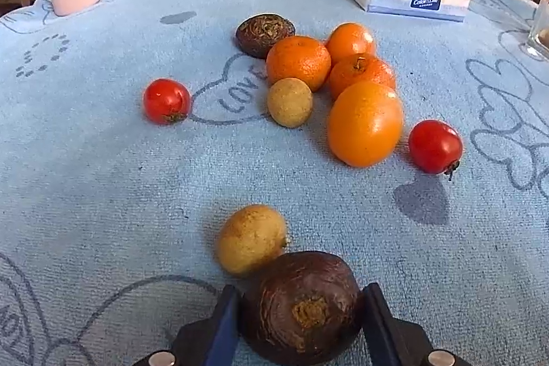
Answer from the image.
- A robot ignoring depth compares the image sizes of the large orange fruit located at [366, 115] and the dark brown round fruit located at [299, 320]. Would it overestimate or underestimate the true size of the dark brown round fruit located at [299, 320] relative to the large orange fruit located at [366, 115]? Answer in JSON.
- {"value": "overestimate"}
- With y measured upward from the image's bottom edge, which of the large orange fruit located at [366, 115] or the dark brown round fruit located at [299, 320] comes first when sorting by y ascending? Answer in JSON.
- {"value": "the dark brown round fruit"}
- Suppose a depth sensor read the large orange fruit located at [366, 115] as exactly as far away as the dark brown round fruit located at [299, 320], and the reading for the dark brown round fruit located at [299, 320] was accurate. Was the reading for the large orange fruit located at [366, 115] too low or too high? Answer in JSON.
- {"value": "too low"}
